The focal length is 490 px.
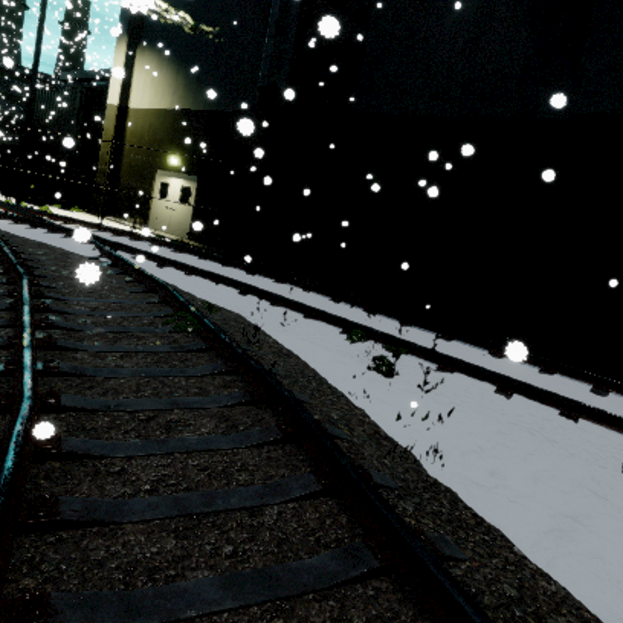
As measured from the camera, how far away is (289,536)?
10.4 ft

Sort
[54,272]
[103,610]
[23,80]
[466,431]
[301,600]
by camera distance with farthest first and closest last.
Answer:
[23,80] → [54,272] → [466,431] → [301,600] → [103,610]

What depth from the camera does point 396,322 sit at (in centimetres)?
1008

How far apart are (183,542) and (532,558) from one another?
7.73 ft

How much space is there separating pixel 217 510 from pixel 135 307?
510 centimetres

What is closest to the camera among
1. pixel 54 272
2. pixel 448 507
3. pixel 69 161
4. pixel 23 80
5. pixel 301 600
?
pixel 301 600

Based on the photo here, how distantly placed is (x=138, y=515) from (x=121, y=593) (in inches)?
23.6

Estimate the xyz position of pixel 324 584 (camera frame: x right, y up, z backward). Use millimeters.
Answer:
(81, -1454, -2817)

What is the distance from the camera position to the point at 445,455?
4.84 metres

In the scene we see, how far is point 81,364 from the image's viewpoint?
522 centimetres

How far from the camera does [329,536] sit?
10.6 ft

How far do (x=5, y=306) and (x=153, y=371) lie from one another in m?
2.59

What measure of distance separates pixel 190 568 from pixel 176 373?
2.80 meters

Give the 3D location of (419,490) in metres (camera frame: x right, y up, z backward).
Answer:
(0.87, -1.40, -4.01)

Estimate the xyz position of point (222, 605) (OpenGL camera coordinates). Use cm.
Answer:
(-42, -141, -258)

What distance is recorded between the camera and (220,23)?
17359 millimetres

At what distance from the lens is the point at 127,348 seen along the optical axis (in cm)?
587

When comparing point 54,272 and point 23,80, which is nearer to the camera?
point 54,272

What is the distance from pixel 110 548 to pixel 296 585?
3.35 ft

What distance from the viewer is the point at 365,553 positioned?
302 centimetres

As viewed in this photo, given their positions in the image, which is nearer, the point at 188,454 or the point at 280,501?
the point at 280,501

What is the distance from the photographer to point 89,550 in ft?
9.22

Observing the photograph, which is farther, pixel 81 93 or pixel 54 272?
pixel 81 93
